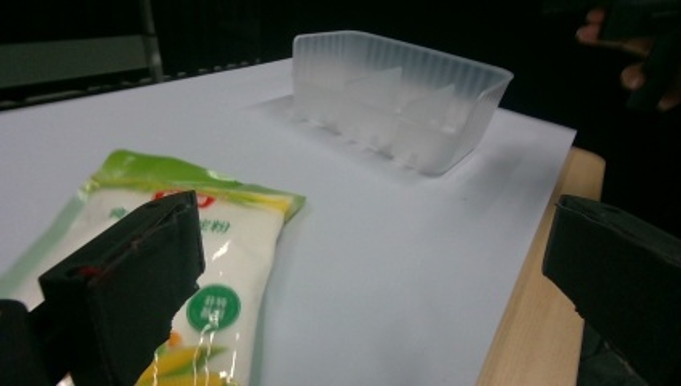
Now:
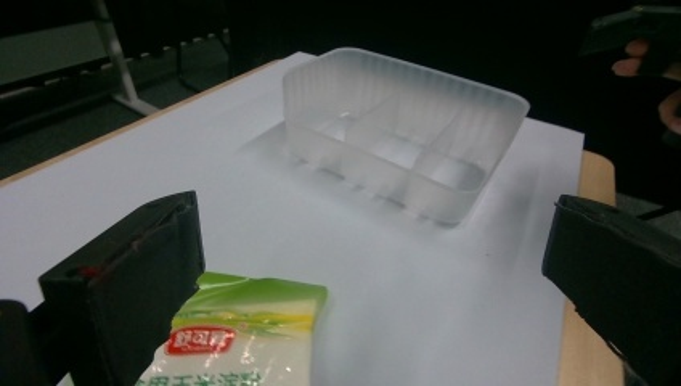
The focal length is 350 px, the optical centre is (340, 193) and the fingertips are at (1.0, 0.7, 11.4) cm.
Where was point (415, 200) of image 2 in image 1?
[401, 149]
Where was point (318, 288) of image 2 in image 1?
[298, 195]
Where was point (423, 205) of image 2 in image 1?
[408, 153]
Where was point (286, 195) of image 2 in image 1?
[285, 140]
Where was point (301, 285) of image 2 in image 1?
[282, 191]
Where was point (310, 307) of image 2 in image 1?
[286, 200]
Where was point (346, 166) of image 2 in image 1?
[342, 121]
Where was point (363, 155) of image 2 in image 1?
[357, 105]
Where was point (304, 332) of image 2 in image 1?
[276, 210]
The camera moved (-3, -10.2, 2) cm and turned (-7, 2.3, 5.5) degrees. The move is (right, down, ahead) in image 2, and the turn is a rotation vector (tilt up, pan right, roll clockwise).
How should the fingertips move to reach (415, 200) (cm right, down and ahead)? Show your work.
In image 1: (401, 149)
Lens distortion: small
Corrected for the turn = (401, 149) rotated by (7, -2.3, -5.5) degrees = (381, 100)
Shift in y = 100 − 200 = -100 px
Pixels from centre = 100 − 193 = -93 px
Depth = (focal length × move down − pixels from centre × move ahead) ÷ shift = (350 × (-10.2) − (-93) × 2) ÷ (-100) = (-3570 − (-186)) ÷ (-100) = -3384 ÷ (-100) = 33.8 cm
Right of the camera = (x − centre x) × depth ÷ focal length = (415 − 340) × 33.8 ÷ 350 = 7.2 cm
Down from the camera = (y − centre y) × depth ÷ focal length = (200 − 193) × 33.8 ÷ 350 = 0.7 cm
From the fingertips = (right, down, depth) − fingertips = (7.2, 0.7, 33.8) − (1.0, 0.7, 11.4) = (6.2, 0.0, 22.4) cm
Between the fingers? no
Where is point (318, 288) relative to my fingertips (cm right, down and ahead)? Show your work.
In image 1: (298, 195)
Lens distortion: small
Corrected for the turn = (298, 195) rotated by (7, -2.3, -5.5) degrees = (282, 157)
Shift in y = 157 − 288 = -131 px
Pixels from centre = 157 − 193 = -36 px
Depth = (focal length × move down − pixels from centre × move ahead) ÷ shift = (350 × (-10.2) − (-36) × 2) ÷ (-131) = (-3570 − (-72)) ÷ (-131) = -3498 ÷ (-131) = 26.7 cm
Right of the camera = (x − centre x) × depth ÷ focal length = (318 − 340) × 26.7 ÷ 350 = -1.7 cm
Down from the camera = (y − centre y) × depth ÷ focal length = (288 − 193) × 26.7 ÷ 350 = 7.2 cm
From the fingertips = (right, down, depth) − fingertips = (-1.7, 7.2, 26.7) − (1.0, 0.7, 11.4) = (-2.7, 6.5, 15.3) cm
Between the fingers? no
